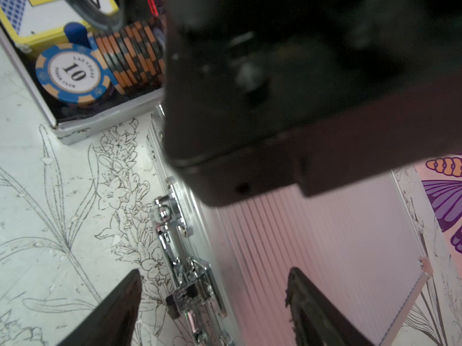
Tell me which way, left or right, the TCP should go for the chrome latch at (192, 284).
left
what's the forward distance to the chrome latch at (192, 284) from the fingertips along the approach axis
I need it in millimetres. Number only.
9
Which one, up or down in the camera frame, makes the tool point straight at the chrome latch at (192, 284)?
down
